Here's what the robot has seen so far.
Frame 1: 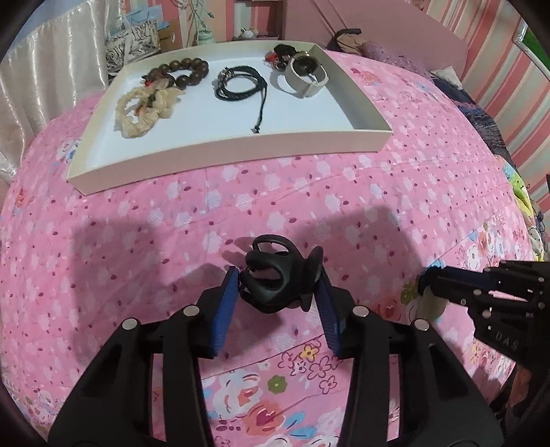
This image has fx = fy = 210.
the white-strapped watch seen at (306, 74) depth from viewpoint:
259 millimetres
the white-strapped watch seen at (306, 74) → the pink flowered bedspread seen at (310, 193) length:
207 millimetres
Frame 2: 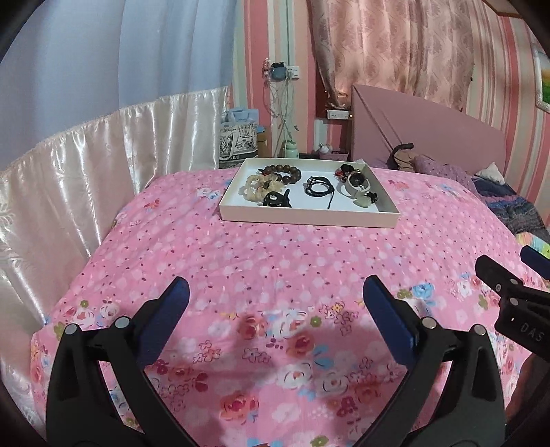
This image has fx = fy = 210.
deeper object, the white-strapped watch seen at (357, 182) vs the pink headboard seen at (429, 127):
the pink headboard
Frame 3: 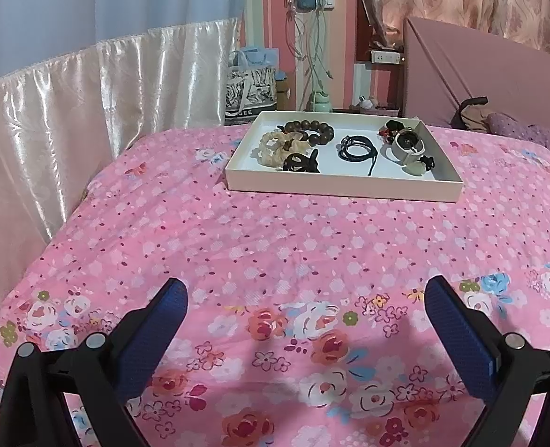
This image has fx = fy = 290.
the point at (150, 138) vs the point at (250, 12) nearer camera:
the point at (150, 138)
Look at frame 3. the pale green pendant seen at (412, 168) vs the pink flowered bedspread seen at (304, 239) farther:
the pale green pendant
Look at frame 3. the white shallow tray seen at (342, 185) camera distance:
369 millimetres
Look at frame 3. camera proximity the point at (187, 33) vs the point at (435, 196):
the point at (435, 196)
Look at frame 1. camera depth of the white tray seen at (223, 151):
168 millimetres
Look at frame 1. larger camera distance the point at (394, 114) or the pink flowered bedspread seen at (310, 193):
the point at (394, 114)
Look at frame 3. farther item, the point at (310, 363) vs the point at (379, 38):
the point at (379, 38)
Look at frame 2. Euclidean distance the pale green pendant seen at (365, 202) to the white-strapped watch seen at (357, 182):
82 millimetres
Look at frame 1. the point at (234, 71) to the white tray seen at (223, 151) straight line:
174 millimetres
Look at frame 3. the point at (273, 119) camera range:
563 millimetres
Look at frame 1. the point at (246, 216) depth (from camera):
169 millimetres
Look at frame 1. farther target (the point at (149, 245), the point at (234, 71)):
the point at (234, 71)
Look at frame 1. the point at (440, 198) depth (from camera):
201 millimetres
